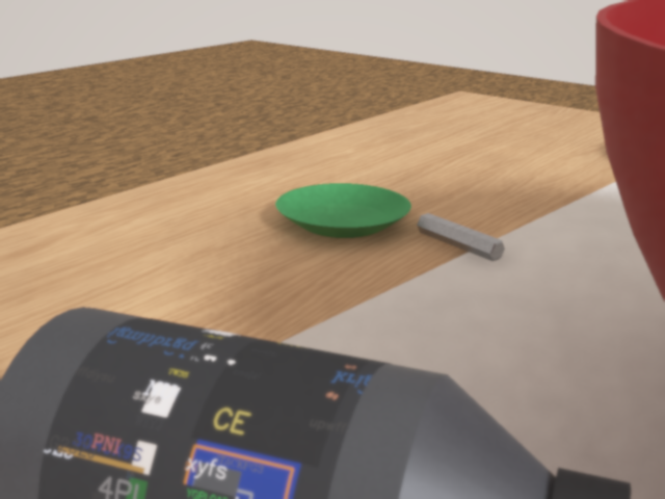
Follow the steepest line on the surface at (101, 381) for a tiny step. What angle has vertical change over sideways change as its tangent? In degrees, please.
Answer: 30
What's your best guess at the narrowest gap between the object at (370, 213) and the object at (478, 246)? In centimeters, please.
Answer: 0.6
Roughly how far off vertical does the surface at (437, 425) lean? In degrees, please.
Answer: 55
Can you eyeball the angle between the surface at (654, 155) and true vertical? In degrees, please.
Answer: 16
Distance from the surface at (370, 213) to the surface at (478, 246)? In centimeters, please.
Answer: 6.7
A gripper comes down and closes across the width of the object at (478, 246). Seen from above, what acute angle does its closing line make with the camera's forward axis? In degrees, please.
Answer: 50
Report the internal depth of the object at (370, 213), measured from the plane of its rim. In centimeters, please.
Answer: 0.7
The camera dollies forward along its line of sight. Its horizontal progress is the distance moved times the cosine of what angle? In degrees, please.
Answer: 22
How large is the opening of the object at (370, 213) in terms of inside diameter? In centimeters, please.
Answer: 6.1
